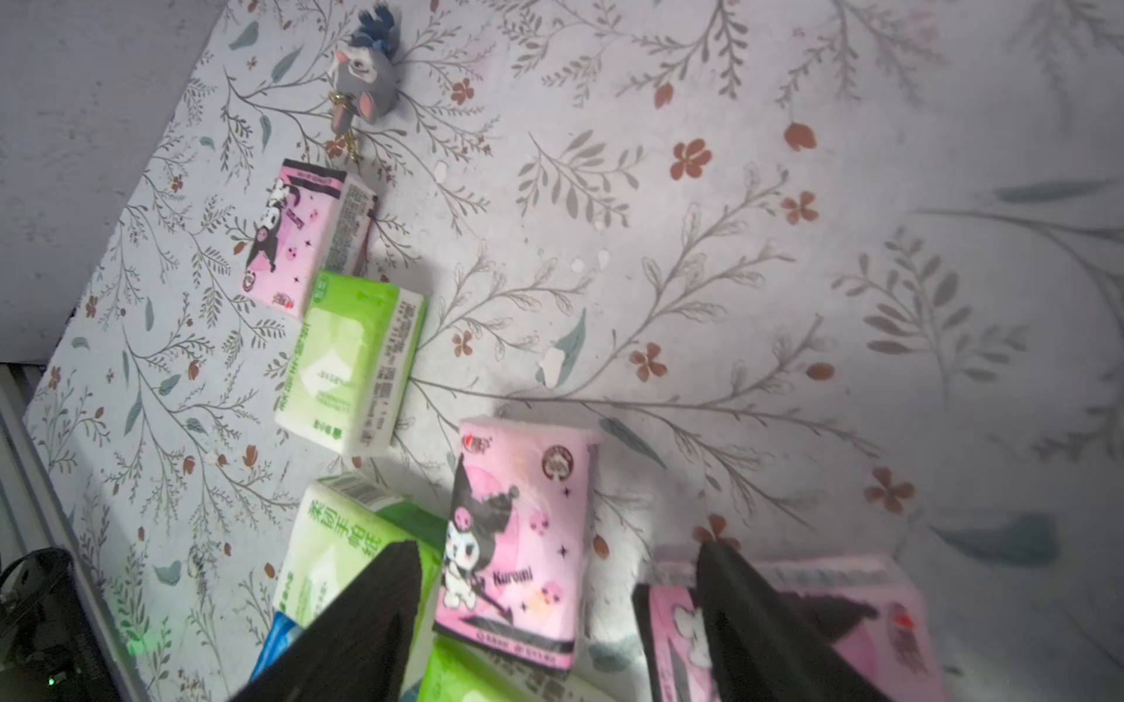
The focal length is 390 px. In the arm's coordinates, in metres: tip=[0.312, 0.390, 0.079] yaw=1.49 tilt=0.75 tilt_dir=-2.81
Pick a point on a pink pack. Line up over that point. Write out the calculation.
Pink pack: pixel (509, 601)
Going straight down, the gripper lands at: (615, 518)
Gap right in the picture: about -0.030 m
Gap up in the picture: about -0.023 m
Picture right, in the arm's axes = (cos(yaw), sin(yaw)) = (cos(1.49), sin(1.49)) = (0.081, 0.997)
Picture up, in the arm's axes = (-sin(yaw), cos(yaw)) = (-0.997, 0.081)
Move = gap right * picture right + gap up * picture up = -0.030 * (0.081, 0.997) + (-0.023) * (-0.997, 0.081) = (0.021, -0.032) m
New position = tip + move = (0.312, 0.390) + (0.021, -0.032) = (0.333, 0.358) m
Length of the move = sqrt(0.021^2 + (-0.032)^2) = 0.038 m
Already lined up (within 0.02 m)? 0.038 >= 0.02, so no
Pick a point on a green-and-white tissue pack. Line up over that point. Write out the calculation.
Green-and-white tissue pack: pixel (357, 342)
Going straight down, the gripper lands at: (615, 518)
Gap right in the picture: about -0.105 m
Gap up in the picture: about 0.066 m
Picture right, in the arm's axes = (cos(yaw), sin(yaw)) = (cos(1.49), sin(1.49)) = (0.081, 0.997)
Picture up, in the arm's axes = (-sin(yaw), cos(yaw)) = (-0.997, 0.081)
Move = gap right * picture right + gap up * picture up = -0.105 * (0.081, 0.997) + 0.066 * (-0.997, 0.081) = (-0.074, -0.099) m
New position = tip + move = (0.312, 0.390) + (-0.074, -0.099) = (0.238, 0.291) m
Length of the move = sqrt((-0.074)^2 + (-0.099)^2) = 0.124 m
Already lined up (within 0.02 m)? 0.124 >= 0.02, so no
